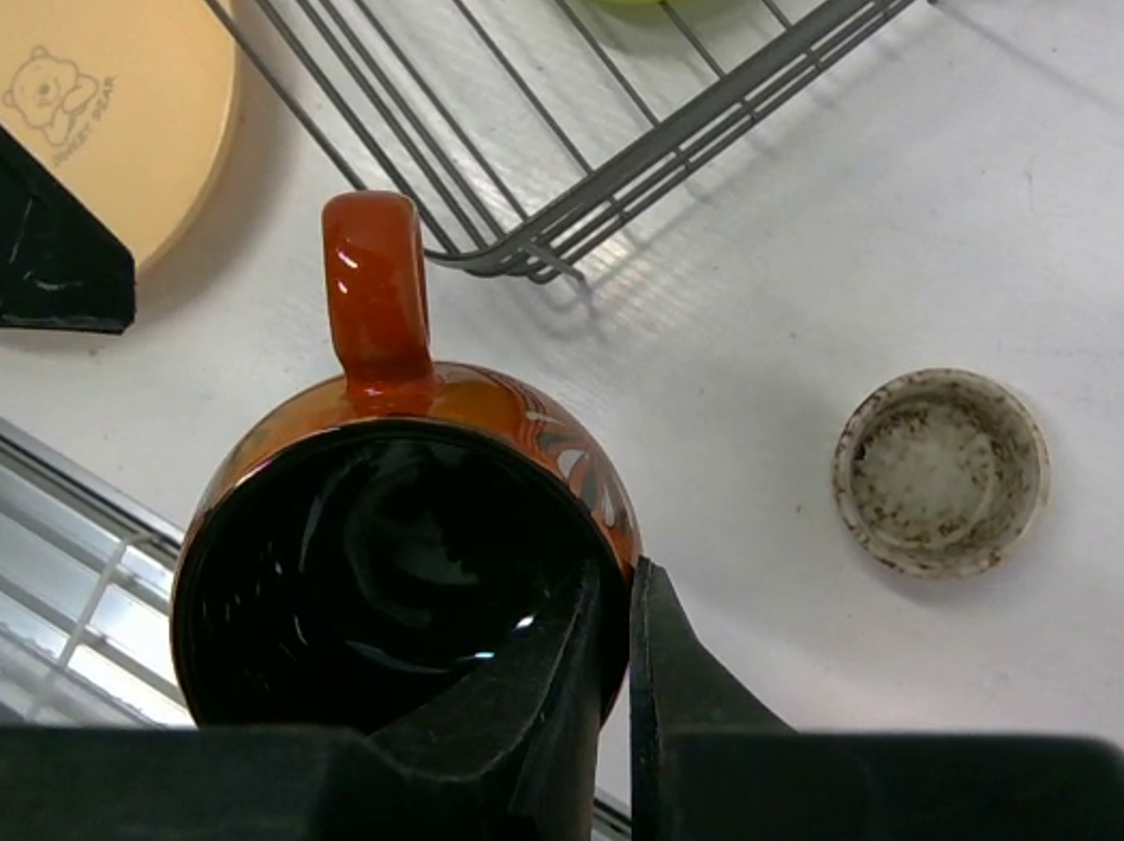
**Is pulling the mug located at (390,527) to the right in the photo a way to move it away from the speckled cup?**
no

**To tow the mug over to the speckled cup, which way should the robot drag it, left or right?**
right

**Would the tan-orange plate located at (105,69) be cut away before the middle if you cropped the photo bit by bit from its right side?**
no

